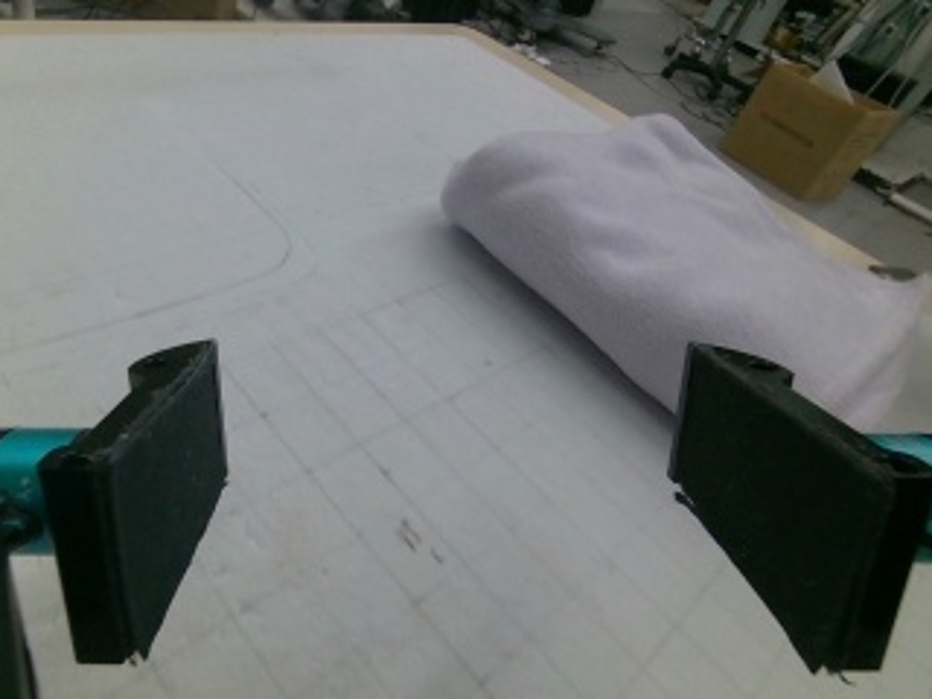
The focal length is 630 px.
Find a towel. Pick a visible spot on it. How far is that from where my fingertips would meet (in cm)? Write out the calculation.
Where the fingertips would meet: pixel (445, 384), depth ≈ 11.2 cm
Towel: pixel (630, 225), depth ≈ 24.9 cm
Forward = object depth − fingertip depth = 24.9 − 11.2 = 13.7 cm
Right of the fingertips ≈ 8.6 cm
Down from the fingertips ≈ -5.5 cm
Total distance = √(forward² + right² + down²) = √(13.7² + 8.6² + (-5.5)²) = 17.1 cm
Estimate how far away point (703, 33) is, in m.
3.707
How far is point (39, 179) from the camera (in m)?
0.248
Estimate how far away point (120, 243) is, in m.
0.232
